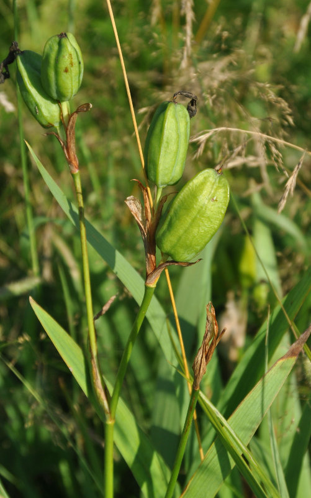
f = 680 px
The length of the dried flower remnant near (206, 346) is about 3.6 cm.
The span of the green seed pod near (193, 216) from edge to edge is 2.1 cm.
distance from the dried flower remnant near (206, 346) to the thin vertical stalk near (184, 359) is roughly 7.9 cm
